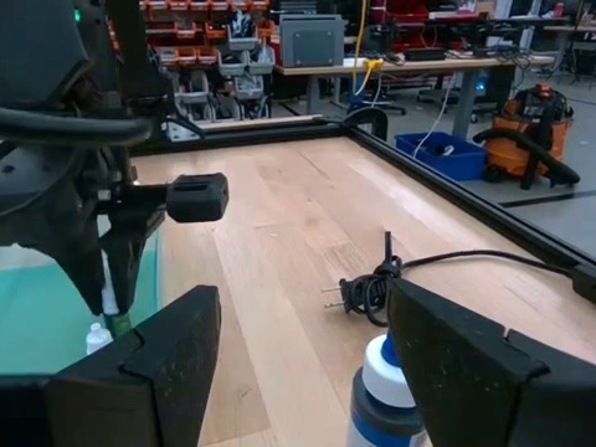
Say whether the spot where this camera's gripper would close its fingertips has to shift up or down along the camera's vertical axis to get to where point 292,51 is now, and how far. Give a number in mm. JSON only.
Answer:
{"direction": "up", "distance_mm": 942}

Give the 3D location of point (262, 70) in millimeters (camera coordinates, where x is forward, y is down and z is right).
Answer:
(2152, -823, -193)

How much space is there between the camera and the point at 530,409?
2.30 inches

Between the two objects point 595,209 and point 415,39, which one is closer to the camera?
point 595,209

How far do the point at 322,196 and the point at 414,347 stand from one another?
441 mm

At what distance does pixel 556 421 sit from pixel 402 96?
4037 millimetres

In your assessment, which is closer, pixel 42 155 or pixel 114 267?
pixel 42 155

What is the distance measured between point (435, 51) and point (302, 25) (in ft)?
3.277

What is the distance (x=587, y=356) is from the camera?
298 mm

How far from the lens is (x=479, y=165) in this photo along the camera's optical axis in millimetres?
2588

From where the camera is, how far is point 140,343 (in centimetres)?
6.6

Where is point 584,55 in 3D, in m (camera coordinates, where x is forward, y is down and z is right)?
(4.472, -1.778, 3.010)

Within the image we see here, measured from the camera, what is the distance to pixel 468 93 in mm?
2825

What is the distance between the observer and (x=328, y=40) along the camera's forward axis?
86.45 inches

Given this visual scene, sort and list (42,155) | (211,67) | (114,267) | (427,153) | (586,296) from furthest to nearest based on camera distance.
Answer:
1. (427,153)
2. (211,67)
3. (586,296)
4. (114,267)
5. (42,155)

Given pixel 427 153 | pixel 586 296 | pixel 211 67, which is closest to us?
pixel 586 296

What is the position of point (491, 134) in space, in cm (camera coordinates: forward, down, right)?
(253.9, -54.1, 116.9)

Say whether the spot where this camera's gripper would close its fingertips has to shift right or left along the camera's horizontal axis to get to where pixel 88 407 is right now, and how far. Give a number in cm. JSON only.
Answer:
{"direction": "left", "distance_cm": 2.4}

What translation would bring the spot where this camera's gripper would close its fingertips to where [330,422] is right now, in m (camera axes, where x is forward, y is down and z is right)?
(0.128, 0.098, 0.017)

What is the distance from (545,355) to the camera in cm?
6.7

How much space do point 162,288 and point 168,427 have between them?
29.4cm

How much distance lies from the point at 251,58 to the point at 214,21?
26.6 cm

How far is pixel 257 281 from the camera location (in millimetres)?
363

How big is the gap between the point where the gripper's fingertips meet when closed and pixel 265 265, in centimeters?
27.8

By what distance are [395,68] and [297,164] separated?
1.925 m

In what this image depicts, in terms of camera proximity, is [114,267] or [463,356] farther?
[114,267]

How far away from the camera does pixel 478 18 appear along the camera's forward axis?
3.579 m
